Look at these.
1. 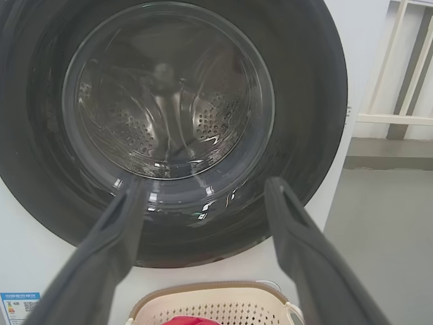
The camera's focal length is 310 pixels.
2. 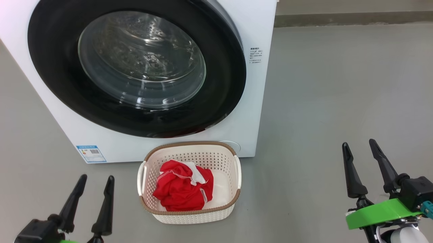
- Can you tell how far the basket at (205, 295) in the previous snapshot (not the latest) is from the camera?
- 580 millimetres
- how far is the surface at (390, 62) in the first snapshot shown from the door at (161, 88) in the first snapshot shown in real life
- 1388 millimetres
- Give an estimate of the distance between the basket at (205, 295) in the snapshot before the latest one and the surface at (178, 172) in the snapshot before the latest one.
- 240 millimetres
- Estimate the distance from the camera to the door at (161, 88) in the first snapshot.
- 442 millimetres
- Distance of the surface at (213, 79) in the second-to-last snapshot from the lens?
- 438 millimetres
